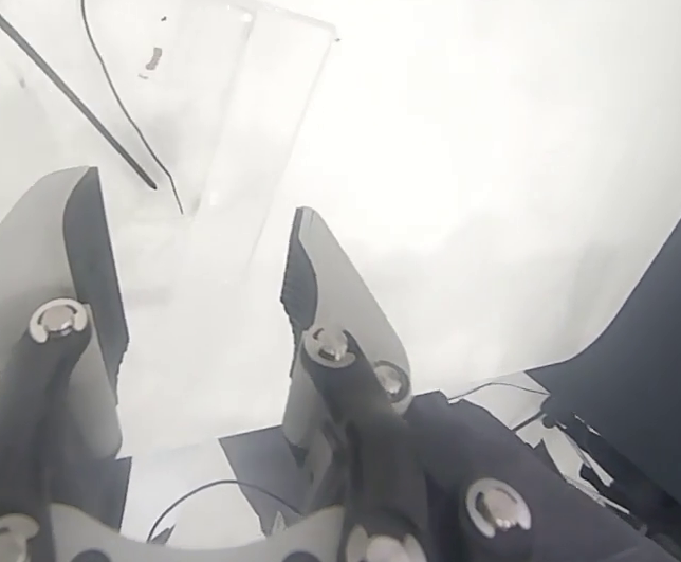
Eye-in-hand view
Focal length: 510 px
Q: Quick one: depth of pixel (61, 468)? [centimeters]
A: 6.6 cm
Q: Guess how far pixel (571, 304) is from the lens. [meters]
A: 0.495 m
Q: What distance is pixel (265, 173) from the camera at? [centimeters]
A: 21.3 cm
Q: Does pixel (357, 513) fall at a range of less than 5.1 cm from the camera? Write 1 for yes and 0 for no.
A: 0
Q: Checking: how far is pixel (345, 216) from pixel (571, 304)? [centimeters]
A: 30.7 cm
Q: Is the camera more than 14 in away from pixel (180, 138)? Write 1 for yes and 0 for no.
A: 0
